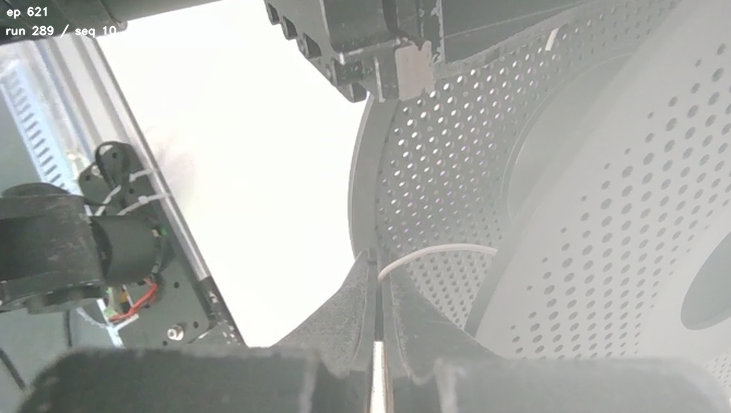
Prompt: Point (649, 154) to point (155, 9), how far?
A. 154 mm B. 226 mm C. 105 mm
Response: C. 105 mm

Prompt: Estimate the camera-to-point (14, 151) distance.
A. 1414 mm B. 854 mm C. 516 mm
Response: C. 516 mm

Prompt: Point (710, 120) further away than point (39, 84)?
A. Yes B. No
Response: B. No

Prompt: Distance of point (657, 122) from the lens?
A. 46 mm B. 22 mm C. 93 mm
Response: C. 93 mm

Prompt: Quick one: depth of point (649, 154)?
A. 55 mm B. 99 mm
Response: B. 99 mm

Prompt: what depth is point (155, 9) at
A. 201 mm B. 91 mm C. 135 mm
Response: B. 91 mm

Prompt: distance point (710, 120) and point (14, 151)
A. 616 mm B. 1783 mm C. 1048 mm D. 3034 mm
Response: A. 616 mm

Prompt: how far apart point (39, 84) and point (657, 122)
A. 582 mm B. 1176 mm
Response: A. 582 mm

